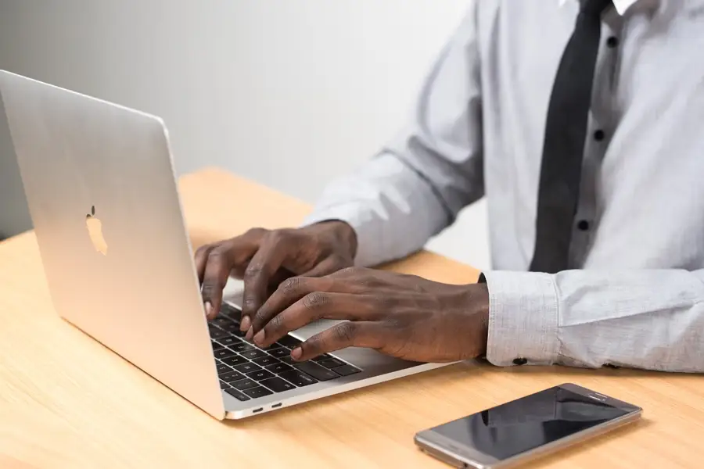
What's the depth to the shirt cuff at pixel 522,319?
Answer:
1.29 metres
What's the depth to the laptop keyboard at pixel 266,362?
Answer:
1.26 metres
Measured side to side, is the shirt cuff at pixel 522,319 larger than 0.1 metres?
Answer:
No
